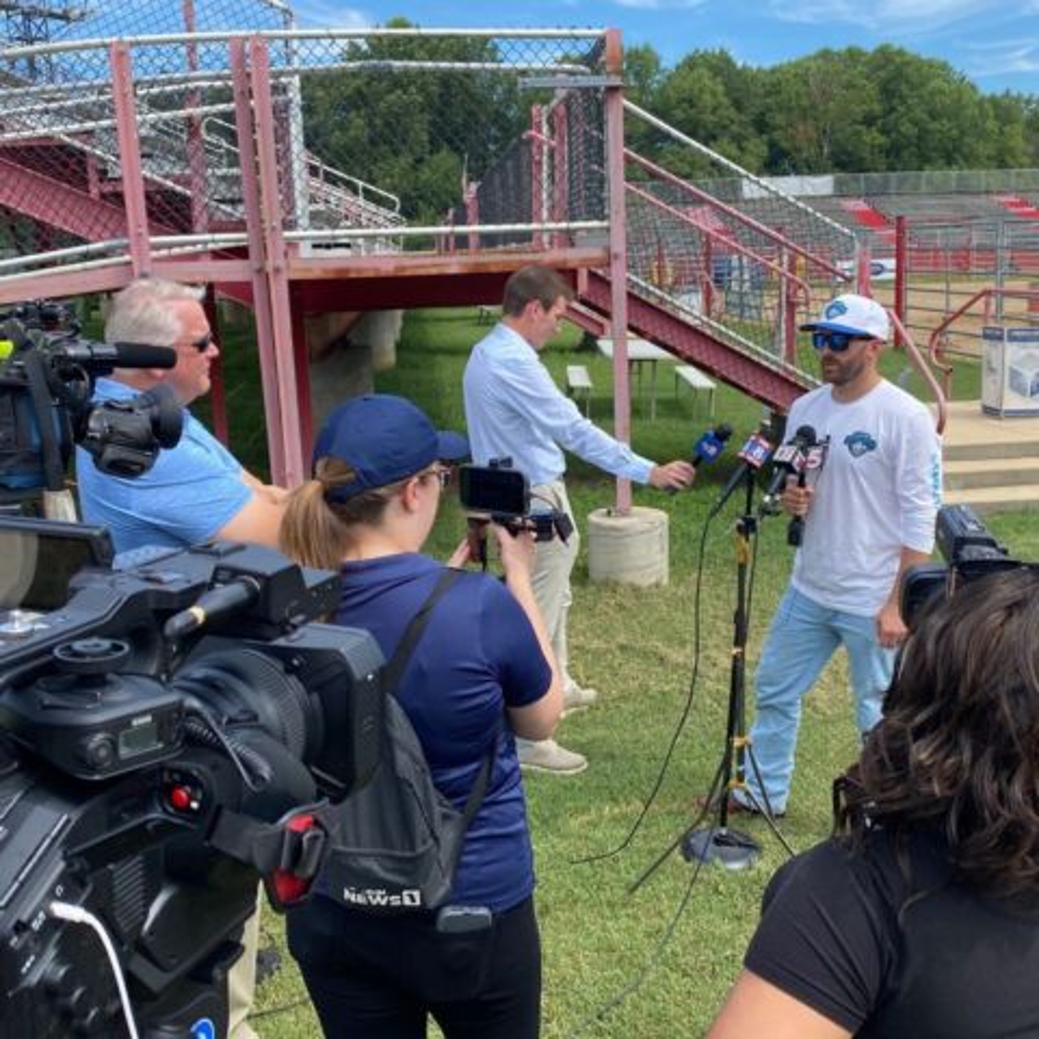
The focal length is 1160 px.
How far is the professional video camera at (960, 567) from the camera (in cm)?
152.4
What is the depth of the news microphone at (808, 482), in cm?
399.0
